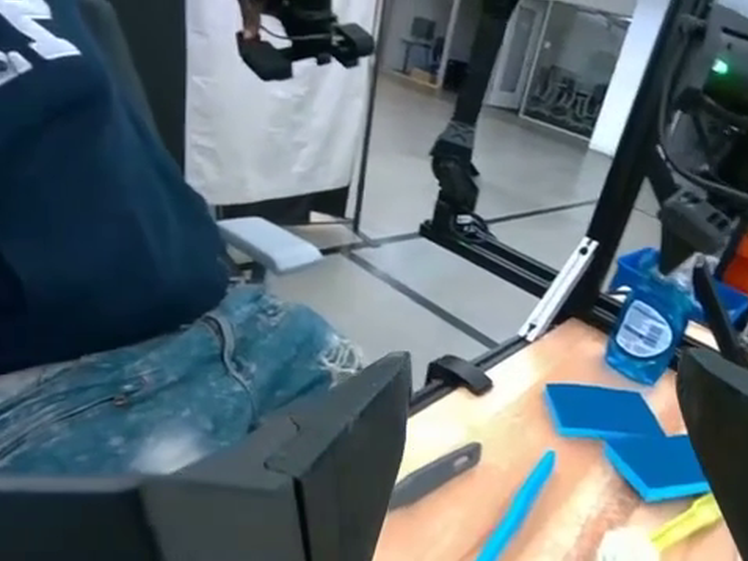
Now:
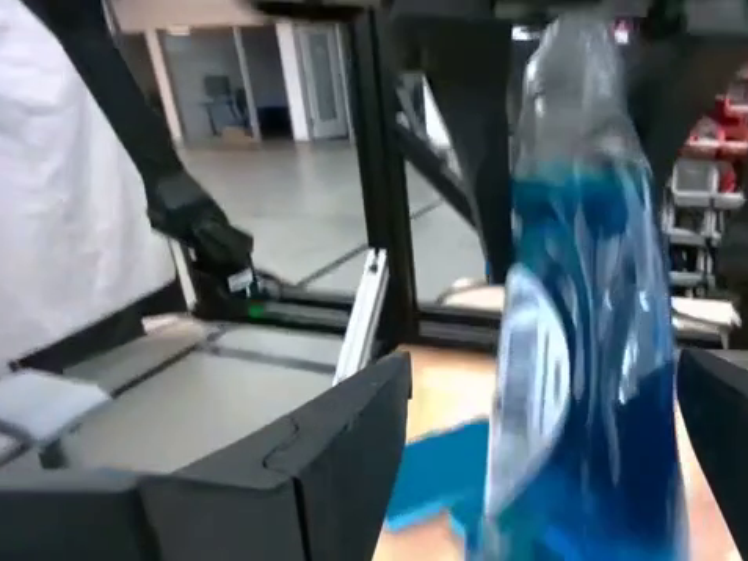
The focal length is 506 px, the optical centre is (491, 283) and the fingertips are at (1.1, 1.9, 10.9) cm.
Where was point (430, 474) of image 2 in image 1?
[590, 413]
